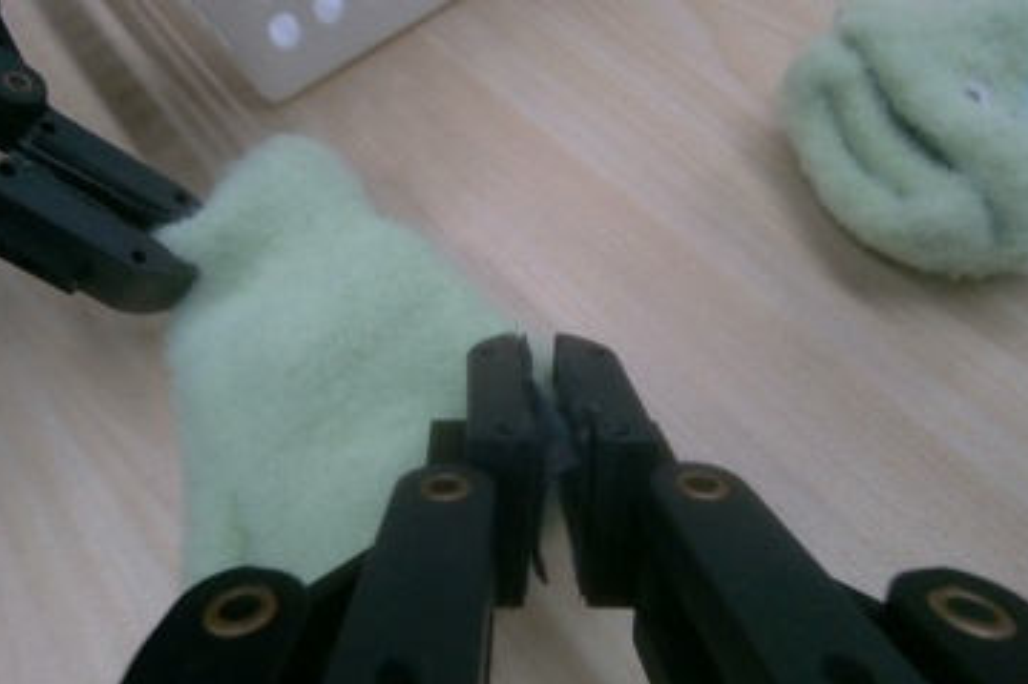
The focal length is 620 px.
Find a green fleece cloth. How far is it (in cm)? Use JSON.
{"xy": [327, 321], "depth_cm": 11.1}
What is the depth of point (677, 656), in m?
0.06
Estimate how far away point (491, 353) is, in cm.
9.4
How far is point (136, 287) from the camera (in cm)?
13.2
